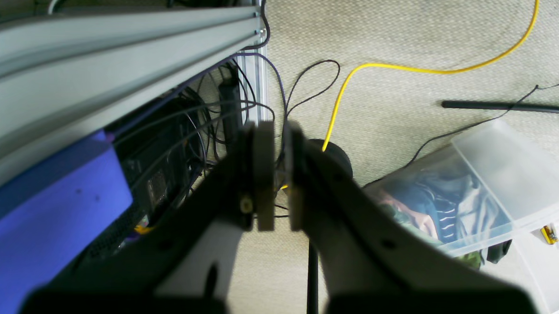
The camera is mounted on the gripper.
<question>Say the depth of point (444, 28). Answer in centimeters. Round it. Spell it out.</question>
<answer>Fifty-two centimetres</answer>
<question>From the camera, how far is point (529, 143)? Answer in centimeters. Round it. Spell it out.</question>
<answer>Fifty-four centimetres</answer>
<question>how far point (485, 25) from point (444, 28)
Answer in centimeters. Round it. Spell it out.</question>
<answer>Eight centimetres</answer>
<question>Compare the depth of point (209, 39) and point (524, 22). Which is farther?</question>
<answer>Point (524, 22)</answer>
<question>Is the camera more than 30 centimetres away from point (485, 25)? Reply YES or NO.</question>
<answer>YES</answer>
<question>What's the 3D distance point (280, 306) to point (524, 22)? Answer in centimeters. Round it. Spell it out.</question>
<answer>One hundred twenty-two centimetres</answer>
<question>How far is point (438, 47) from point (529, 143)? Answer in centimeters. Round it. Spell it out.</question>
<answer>Twenty-seven centimetres</answer>
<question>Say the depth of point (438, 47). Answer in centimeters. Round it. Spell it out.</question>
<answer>Fifty-four centimetres</answer>
